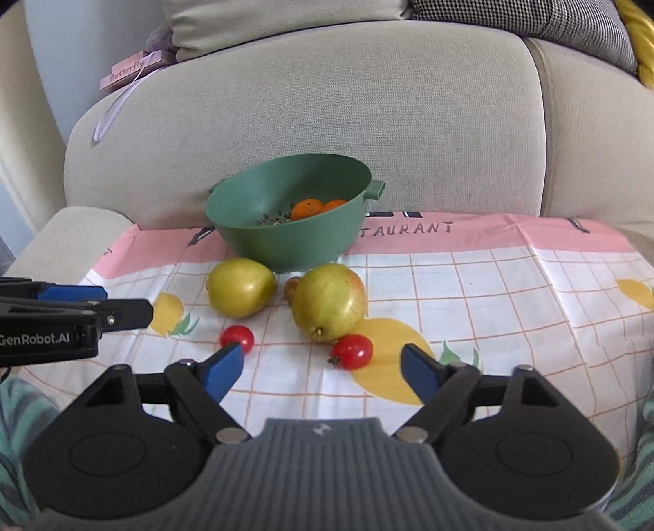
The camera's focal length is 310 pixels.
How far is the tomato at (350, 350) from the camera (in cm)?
24.5
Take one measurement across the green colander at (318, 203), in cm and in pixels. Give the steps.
Physical size ≈ 17.2 cm
Edges: (223, 238), (380, 181)
Size in pixels = sqrt((380 - 223)^2 + (238 - 181)^2) = 167 px
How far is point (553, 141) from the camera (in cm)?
33.7
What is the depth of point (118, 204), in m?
0.504
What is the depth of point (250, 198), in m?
0.407
